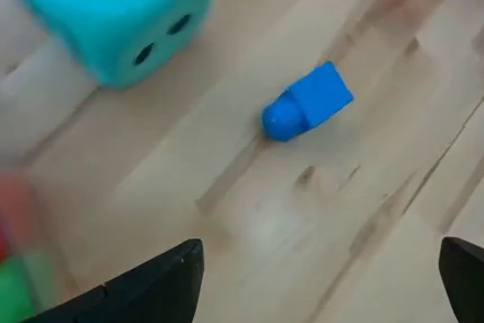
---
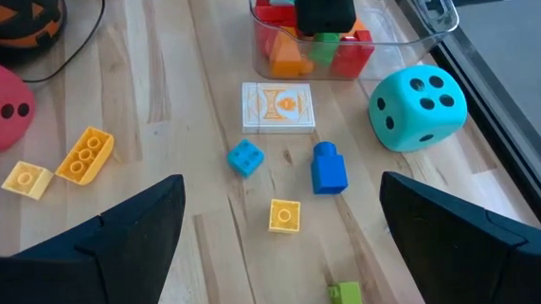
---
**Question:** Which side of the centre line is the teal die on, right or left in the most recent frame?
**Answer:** right

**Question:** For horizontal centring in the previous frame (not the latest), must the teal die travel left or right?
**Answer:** right

